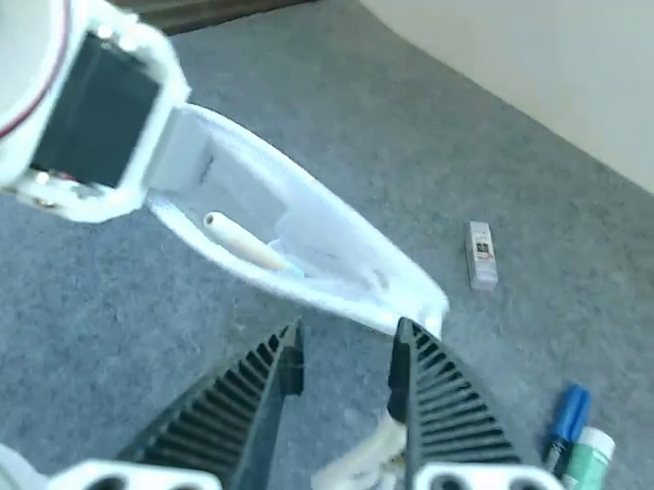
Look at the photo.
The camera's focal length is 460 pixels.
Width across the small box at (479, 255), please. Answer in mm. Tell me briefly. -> Measured across, the small box at (479, 255) comes to 20 mm.
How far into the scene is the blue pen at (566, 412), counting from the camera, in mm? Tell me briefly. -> Along the camera's viewing axis, the blue pen at (566, 412) is 294 mm out.
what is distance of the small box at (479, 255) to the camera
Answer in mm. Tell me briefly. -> Measured from the camera, the small box at (479, 255) is 359 mm away.
